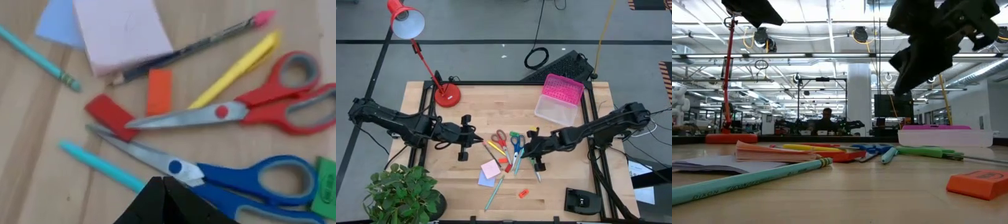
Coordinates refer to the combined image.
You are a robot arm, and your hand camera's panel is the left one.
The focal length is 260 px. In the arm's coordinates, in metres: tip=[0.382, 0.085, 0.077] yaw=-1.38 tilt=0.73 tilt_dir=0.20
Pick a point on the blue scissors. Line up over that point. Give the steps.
Blue scissors: pixel (238, 177)
Spot straight below the gripper: (152, 209)
Offset right in the image ≈ 0.065 m
Offset up in the image ≈ 0.023 m
Image right, in the arm's axes = (cos(yaw), sin(yaw)) = (cos(-1.38), sin(-1.38)) = (0.190, -0.982)
Image up, in the arm's axes = (-sin(yaw), cos(yaw)) = (0.982, 0.190)
Move = offset right × image right + offset up × image up = 0.065 × (0.190, -0.982) + 0.023 × (0.982, 0.190) = (0.035, -0.059) m
New position = tip + move = (0.382, 0.085) + (0.035, -0.059) = (0.417, 0.026) m
Distance to move = √(0.035² + (-0.059)²) = 0.069 m
Lined up before moving (within 0.02 m)? 0.069 ≥ 0.02, so no
